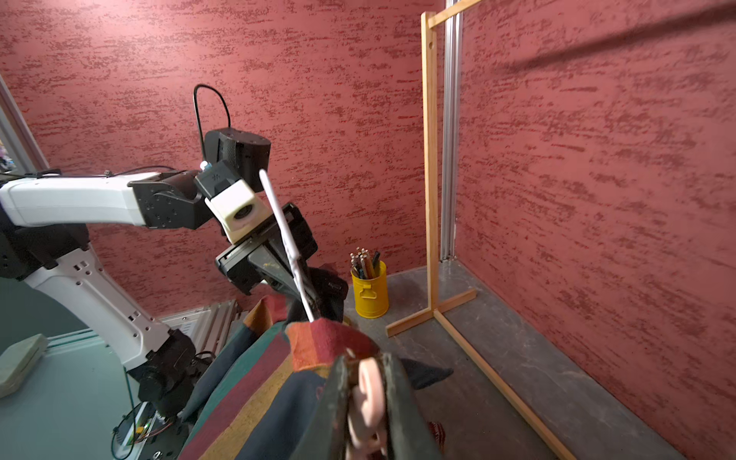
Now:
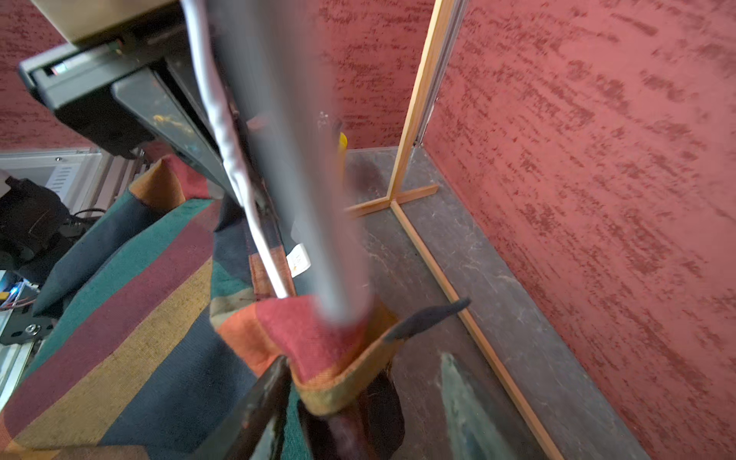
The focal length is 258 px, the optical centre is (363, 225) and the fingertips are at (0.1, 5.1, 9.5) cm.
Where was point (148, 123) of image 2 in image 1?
[261, 268]
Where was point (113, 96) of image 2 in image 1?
[248, 260]
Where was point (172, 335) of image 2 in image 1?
[262, 409]
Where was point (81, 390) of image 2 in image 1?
[212, 449]
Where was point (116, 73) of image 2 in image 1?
[249, 251]
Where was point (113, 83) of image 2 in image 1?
[248, 255]
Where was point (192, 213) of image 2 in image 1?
[277, 330]
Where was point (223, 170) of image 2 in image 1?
[294, 282]
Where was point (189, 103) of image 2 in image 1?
[278, 255]
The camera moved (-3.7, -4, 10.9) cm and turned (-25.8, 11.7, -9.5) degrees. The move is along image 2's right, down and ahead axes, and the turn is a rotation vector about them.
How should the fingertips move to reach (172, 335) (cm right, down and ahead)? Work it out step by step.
Match in image 1: (262, 409)
Lens distortion: small, but non-square pixels can throw off triangulation
Depth by eye ≈ 15.9 cm
Right of the camera ≈ -11.8 cm
Down from the camera ≈ 6.3 cm
From the fingertips = (right, down, depth) - fingertips = (-11.8, 6.3, 15.9) - (0.1, 5.1, 9.5) = (-11.9, 1.2, 6.4) cm
Would closing now pinch that exact spot? no
